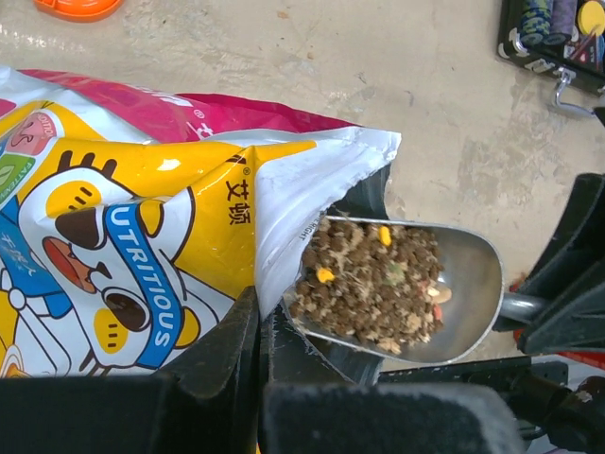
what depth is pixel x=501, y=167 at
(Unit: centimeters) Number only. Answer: 56.5
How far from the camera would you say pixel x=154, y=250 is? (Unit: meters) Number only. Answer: 0.147
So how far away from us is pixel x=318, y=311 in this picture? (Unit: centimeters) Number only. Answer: 20.4
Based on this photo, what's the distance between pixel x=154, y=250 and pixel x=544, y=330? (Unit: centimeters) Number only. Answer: 23.0
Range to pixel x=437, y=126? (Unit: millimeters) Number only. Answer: 516
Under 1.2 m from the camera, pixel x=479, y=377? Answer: Yes.
